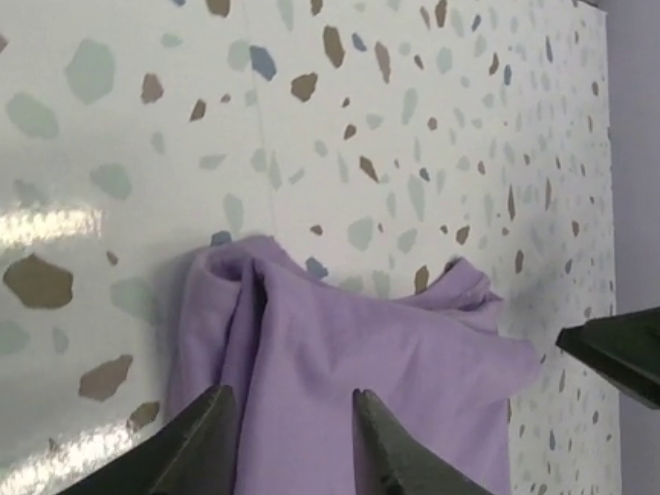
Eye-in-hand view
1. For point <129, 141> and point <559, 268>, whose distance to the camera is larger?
point <559, 268>
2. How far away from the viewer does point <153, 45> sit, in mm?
214
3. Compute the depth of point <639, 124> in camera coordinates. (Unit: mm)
657
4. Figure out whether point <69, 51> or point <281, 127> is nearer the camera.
point <69, 51>
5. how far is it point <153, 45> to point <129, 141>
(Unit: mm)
36
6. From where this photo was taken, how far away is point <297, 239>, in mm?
266
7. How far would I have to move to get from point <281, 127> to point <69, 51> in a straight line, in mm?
94
